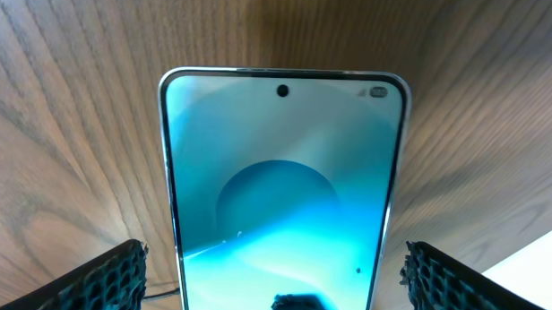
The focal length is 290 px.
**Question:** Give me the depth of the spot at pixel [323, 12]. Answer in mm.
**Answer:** 119 mm

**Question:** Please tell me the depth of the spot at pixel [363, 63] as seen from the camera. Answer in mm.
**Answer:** 142 mm

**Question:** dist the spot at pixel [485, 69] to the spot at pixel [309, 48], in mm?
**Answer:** 104 mm

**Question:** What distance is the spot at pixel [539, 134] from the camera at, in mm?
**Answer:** 219 mm

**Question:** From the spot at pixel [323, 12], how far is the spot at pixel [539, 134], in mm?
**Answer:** 210 mm

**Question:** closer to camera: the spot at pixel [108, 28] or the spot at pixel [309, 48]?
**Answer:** the spot at pixel [108, 28]

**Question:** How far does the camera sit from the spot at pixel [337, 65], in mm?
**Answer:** 140 mm

